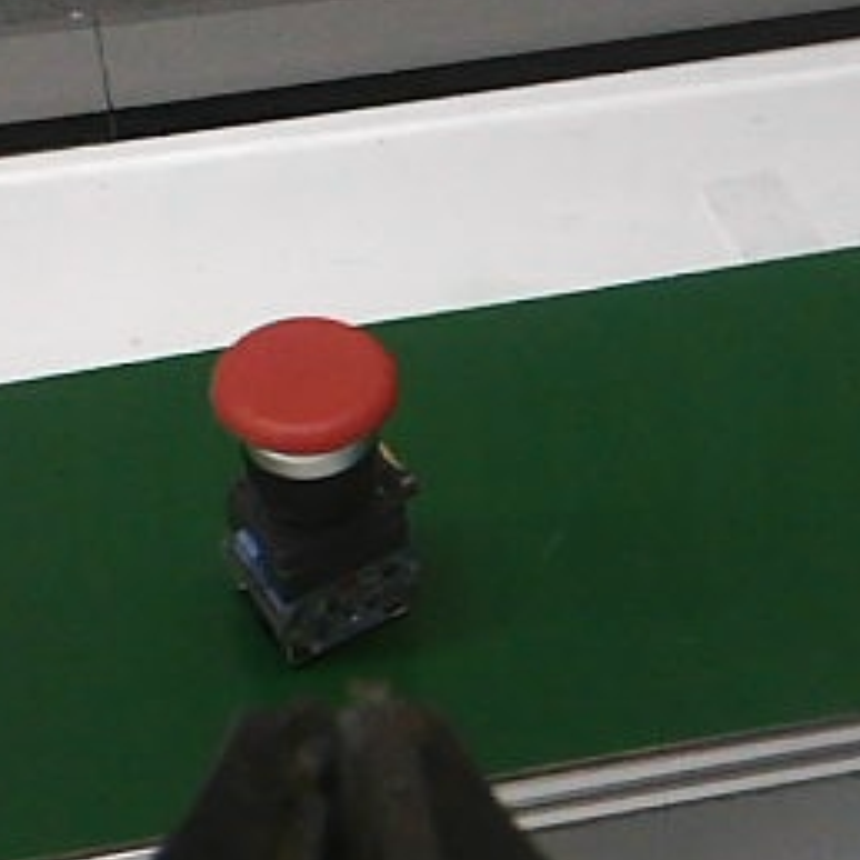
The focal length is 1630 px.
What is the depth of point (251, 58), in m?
0.62
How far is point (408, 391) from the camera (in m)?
0.43
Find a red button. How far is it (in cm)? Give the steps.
Location: (305, 381)
Endpoints: (215, 385), (395, 385)
Size in the image = 395 - 215 = 180 px
Physical size ≈ 3.7 cm
Depth = focal length × physical size / size in the image = 1630 × 3.7 / 180 = 33.5 cm
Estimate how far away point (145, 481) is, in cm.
41.5
